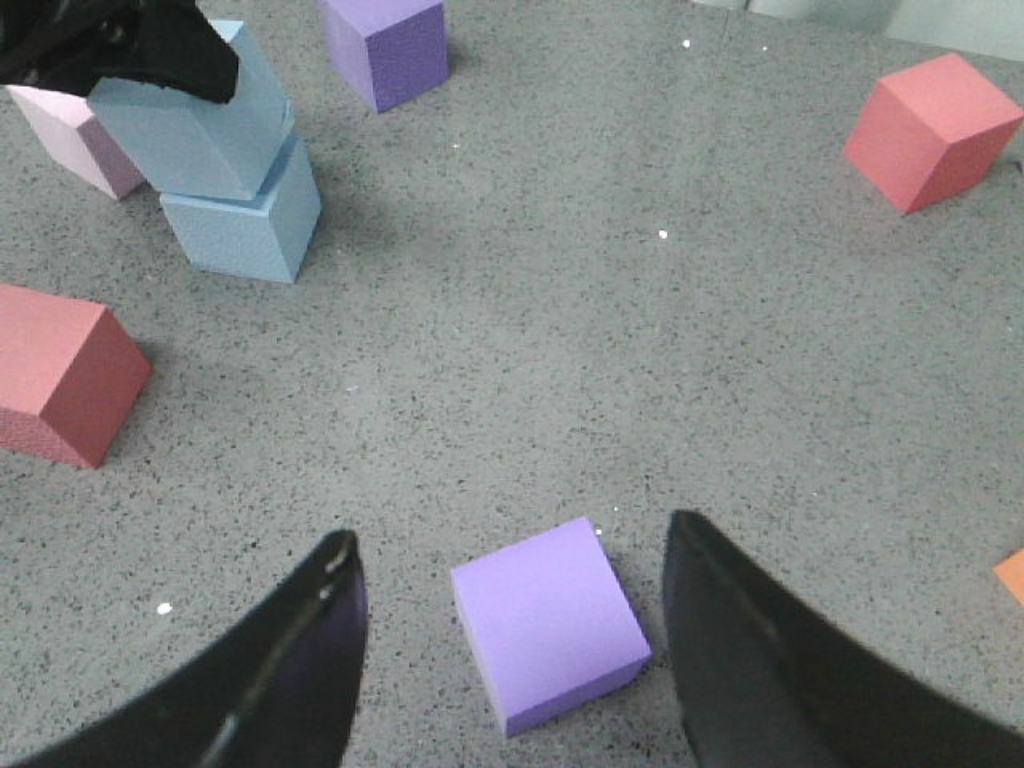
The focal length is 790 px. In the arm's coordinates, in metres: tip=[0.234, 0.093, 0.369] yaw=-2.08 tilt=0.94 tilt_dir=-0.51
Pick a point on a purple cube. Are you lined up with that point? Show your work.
Purple cube: pixel (549, 623)
Where the gripper would land if lowered vertically: below the picture
Gap right in the picture ~ 0.009 m
Gap up in the picture ~ 0.049 m
Picture right, in the arm's axes = (cos(yaw), sin(yaw)) = (cos(-2.08), sin(-2.08)) = (-0.487, -0.873)
Picture up, in the arm's axes = (-sin(yaw), cos(yaw)) = (0.873, -0.487)
Move = gap right * picture right + gap up * picture up = 0.009 * (-0.487, -0.873) + 0.049 * (0.873, -0.487) = (0.038, -0.032) m
Target = tip + move = (0.234, 0.093) + (0.038, -0.032) = (0.272, 0.061) m
Distance to move = sqrt(0.038**2 + (-0.032)**2) = 0.050 m
Lined up (within 0.02 m)? 0.050 >= 0.02, so no
